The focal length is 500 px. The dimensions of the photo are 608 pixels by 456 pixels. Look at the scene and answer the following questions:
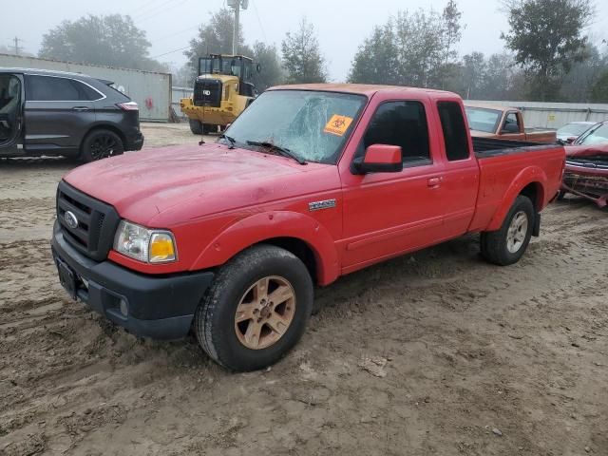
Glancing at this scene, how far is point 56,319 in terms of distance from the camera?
3826 mm

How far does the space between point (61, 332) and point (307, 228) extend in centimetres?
195

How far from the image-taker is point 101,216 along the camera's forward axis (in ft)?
9.77

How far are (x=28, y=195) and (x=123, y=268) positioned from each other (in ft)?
18.8

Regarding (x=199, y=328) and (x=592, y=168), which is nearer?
(x=199, y=328)

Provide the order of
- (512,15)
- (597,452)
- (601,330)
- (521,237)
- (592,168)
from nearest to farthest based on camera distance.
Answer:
(597,452)
(601,330)
(521,237)
(592,168)
(512,15)

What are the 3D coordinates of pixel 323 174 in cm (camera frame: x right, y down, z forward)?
(14, -37, 350)

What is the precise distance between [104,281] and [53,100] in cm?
766

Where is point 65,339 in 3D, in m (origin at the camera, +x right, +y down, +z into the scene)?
(-1.69, 0.79, 3.56)

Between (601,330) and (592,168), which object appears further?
(592,168)

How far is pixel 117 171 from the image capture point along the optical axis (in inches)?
136

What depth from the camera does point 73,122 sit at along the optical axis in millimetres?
9391

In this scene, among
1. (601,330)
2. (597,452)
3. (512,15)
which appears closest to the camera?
(597,452)

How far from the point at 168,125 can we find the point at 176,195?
74.3ft

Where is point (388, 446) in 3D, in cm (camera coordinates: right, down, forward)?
(45, 118, 273)

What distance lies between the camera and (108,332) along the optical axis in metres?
3.66

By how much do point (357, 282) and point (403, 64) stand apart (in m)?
50.4

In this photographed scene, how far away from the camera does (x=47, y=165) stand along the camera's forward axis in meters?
10.2

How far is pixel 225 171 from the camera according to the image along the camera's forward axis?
3.36 meters

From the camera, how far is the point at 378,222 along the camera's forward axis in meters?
3.91

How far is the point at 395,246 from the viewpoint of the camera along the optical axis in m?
4.20

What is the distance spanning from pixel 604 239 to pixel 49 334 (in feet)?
22.9

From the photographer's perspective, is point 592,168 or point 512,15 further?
point 512,15
